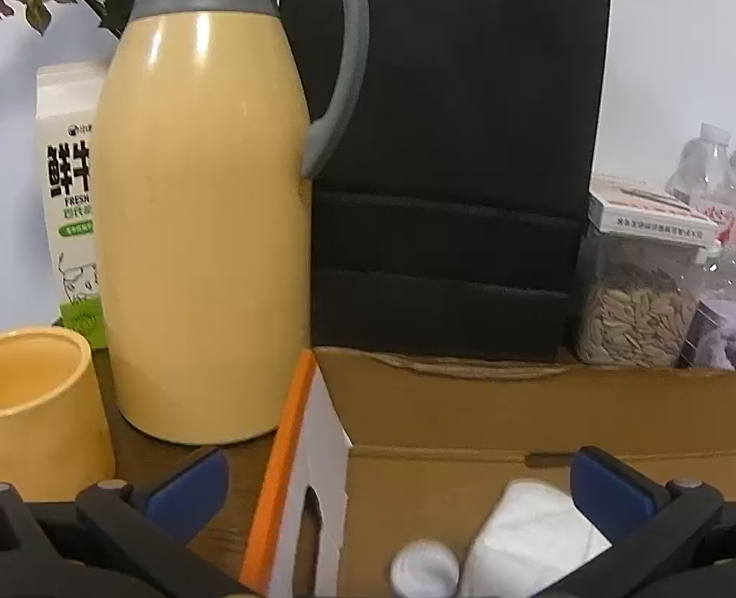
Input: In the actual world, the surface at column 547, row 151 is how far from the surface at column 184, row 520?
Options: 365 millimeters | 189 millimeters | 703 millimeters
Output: 365 millimeters
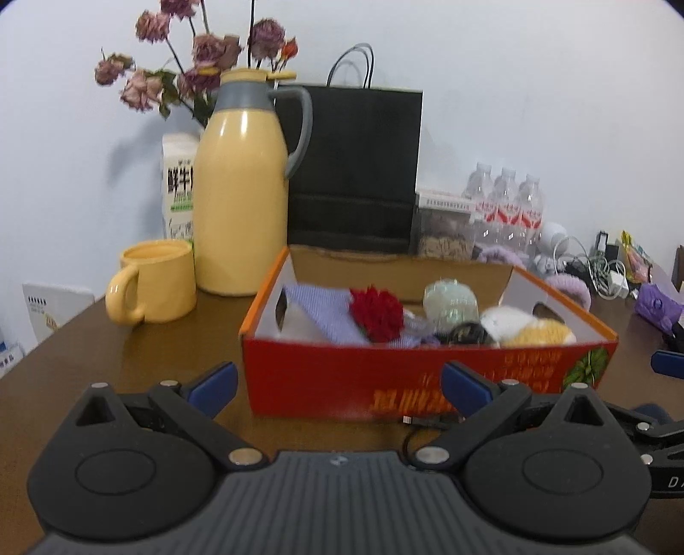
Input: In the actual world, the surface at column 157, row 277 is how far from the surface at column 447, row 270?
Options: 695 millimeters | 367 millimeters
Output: 367 millimeters
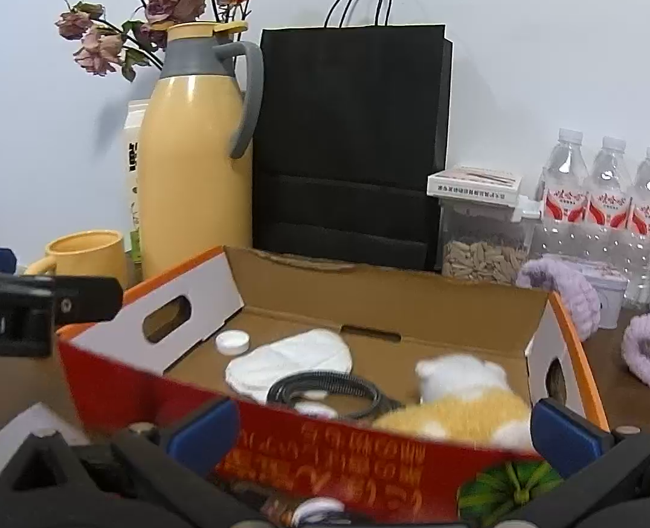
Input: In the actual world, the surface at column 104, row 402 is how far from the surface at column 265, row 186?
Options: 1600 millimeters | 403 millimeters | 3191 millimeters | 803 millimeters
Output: 403 millimeters
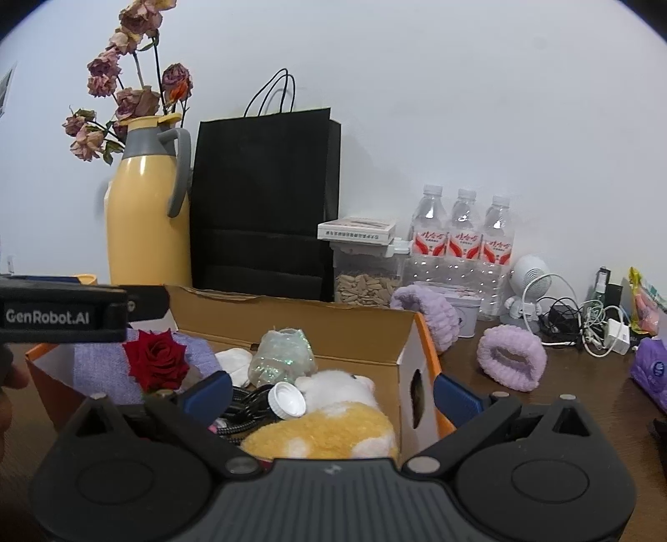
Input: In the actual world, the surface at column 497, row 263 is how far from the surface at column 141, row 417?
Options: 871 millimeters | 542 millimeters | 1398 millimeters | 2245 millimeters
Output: 542 millimeters
